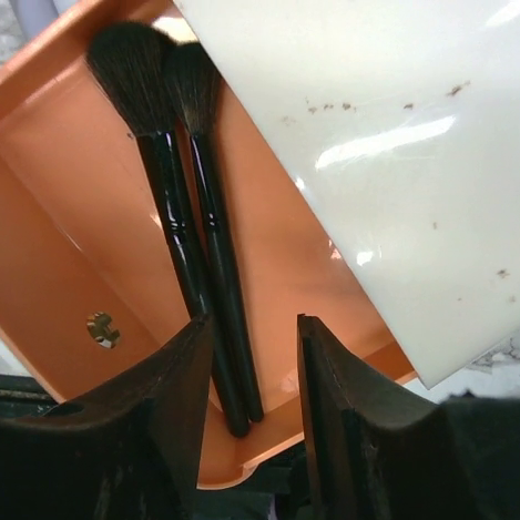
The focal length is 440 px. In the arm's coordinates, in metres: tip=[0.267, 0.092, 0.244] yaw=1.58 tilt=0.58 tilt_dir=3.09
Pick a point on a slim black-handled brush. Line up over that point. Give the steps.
Slim black-handled brush: pixel (123, 58)
Where the gripper would land: (257, 278)
Offset right in the image ≈ -0.045 m
Offset up in the image ≈ 0.090 m
Image right, in the arm's axes = (cos(yaw), sin(yaw)) = (cos(1.58), sin(1.58)) = (-0.009, 1.000)
Image up, in the arm's axes = (-sin(yaw), cos(yaw)) = (-1.000, -0.009)
Move = offset right × image right + offset up × image up = -0.045 × (-0.009, 1.000) + 0.090 × (-1.000, -0.009) = (-0.090, -0.046) m
Goal = tip + move = (0.267, 0.092) + (-0.090, -0.046) = (0.177, 0.046) m
Distance to move = √((-0.090)² + (-0.046)²) = 0.101 m
Lined up before the move (within 0.02 m)? 0.101 ≥ 0.02, so no
